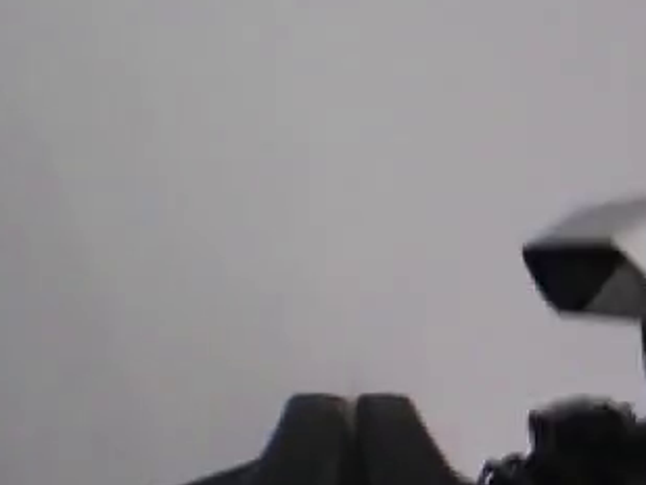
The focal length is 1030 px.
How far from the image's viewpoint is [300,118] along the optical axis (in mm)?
528

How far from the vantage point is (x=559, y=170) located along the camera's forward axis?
19.13 inches

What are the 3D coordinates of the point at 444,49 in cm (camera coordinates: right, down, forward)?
(6.0, -9.5, 50.2)

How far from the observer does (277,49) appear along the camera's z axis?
531 millimetres

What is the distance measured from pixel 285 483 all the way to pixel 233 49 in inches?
18.26

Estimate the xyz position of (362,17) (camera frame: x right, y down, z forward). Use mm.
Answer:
(20, -114, 516)

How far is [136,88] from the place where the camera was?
55.8 cm

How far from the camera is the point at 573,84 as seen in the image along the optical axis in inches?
19.02

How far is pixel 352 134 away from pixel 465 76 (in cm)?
6.4

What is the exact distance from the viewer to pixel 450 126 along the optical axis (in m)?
0.503

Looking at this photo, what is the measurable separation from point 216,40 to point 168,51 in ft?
0.094

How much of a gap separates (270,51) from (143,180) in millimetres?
100

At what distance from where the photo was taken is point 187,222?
550 mm

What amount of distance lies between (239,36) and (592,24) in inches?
7.10

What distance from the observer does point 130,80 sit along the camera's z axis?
0.559 meters

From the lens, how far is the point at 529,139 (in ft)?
1.607

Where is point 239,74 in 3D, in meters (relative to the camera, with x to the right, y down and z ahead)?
(-0.044, -0.089, 0.538)
